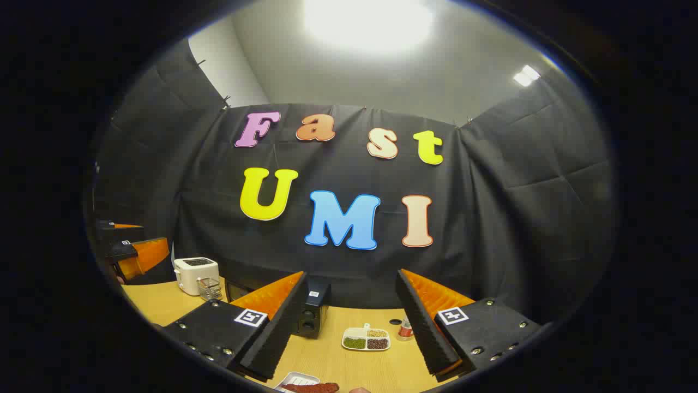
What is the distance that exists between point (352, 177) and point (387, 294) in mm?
673

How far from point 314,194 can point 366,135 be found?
0.508 meters

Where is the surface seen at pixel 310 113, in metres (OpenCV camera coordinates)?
(-0.271, -0.645, 1.018)

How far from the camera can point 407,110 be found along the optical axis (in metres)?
2.100

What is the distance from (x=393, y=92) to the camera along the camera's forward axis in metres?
1.865

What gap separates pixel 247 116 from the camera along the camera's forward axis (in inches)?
37.43

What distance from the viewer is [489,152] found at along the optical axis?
2.619 feet

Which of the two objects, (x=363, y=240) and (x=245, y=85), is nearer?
(x=363, y=240)

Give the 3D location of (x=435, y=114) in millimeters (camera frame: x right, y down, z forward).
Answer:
(1218, -1373, 2048)

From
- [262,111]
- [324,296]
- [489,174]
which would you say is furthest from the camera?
[262,111]

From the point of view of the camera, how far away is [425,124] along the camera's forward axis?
107.3 cm

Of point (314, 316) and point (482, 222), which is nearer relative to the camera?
point (314, 316)

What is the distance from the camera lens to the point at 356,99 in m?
2.071

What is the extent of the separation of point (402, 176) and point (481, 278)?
767mm

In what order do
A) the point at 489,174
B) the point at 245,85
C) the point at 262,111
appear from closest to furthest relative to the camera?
the point at 489,174 < the point at 262,111 < the point at 245,85

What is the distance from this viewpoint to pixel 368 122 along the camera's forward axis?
3.344 ft

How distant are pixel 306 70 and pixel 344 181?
6.704 feet

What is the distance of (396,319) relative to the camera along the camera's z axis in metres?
0.531

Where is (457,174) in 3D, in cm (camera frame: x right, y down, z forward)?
(65.1, -16.7, 92.7)

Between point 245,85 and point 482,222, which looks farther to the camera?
point 245,85

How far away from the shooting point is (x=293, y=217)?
2.612 ft

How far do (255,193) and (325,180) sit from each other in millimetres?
375

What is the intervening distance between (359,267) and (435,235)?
420 millimetres
